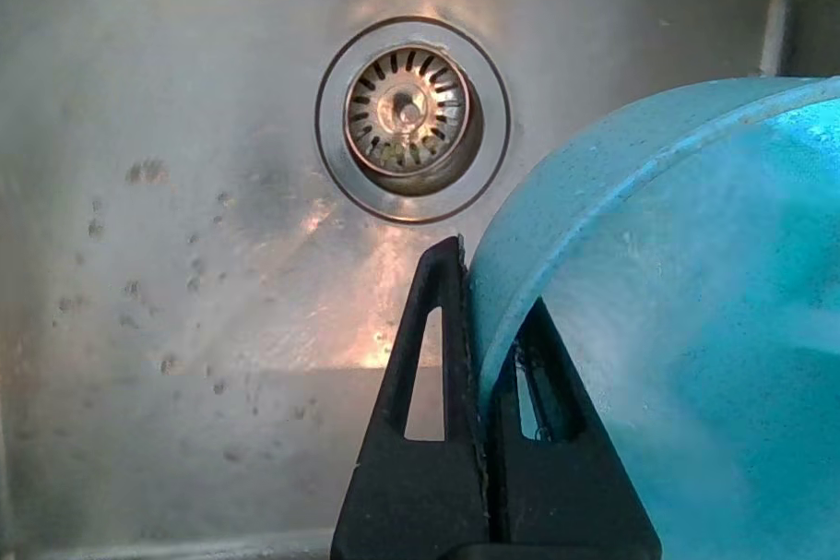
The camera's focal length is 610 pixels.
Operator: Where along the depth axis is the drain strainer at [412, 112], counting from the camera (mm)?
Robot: 355 millimetres
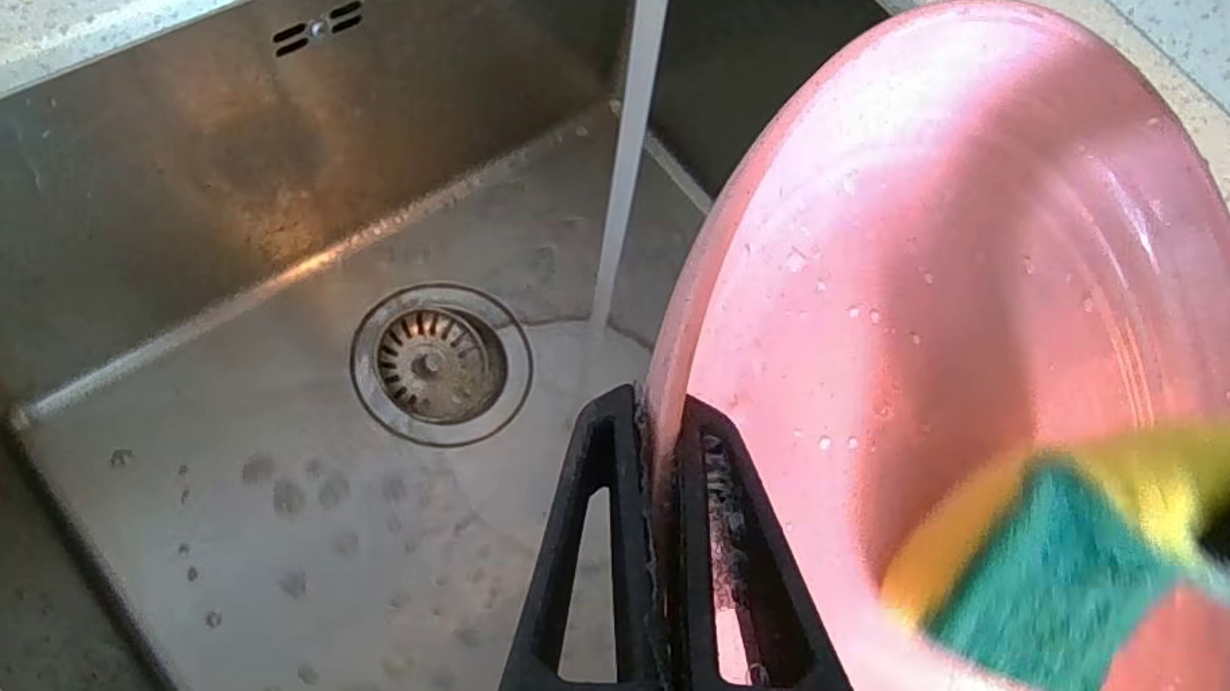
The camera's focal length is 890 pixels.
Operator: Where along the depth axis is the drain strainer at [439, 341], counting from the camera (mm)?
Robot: 587 millimetres
